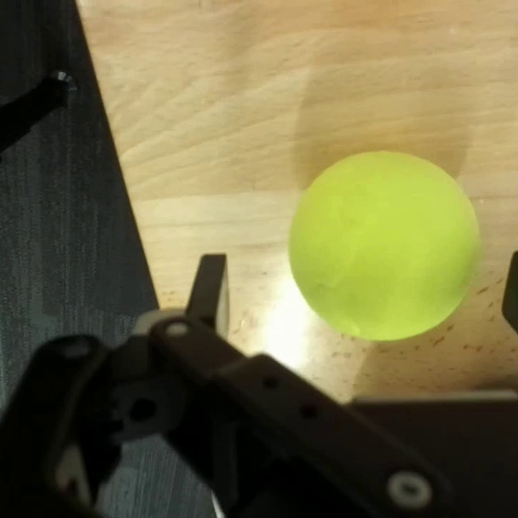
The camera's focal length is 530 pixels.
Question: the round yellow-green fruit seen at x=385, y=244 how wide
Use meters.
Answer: 0.056 m

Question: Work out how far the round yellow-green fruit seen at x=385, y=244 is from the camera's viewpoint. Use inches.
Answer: 5.8 in

